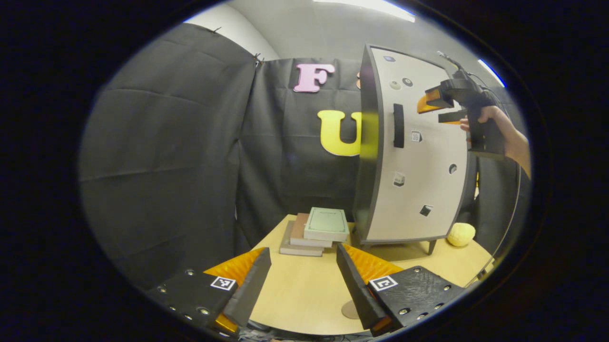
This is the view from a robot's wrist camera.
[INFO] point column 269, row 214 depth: 40.0 in.
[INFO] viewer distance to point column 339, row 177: 36.7 in.
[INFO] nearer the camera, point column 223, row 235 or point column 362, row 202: Point column 362, row 202.
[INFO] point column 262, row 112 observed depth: 38.3 in.
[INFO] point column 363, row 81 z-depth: 23.1 in.
